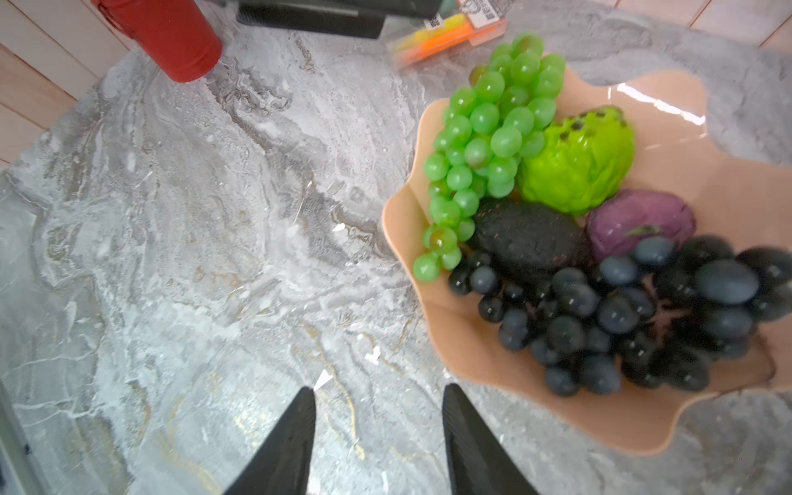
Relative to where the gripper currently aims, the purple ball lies 17.2cm to the right and 2.3cm up.
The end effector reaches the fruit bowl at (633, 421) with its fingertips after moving 13.4cm to the right, 5.4cm down and 2.6cm forward.
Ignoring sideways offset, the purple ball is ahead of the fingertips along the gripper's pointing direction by 10.2cm.
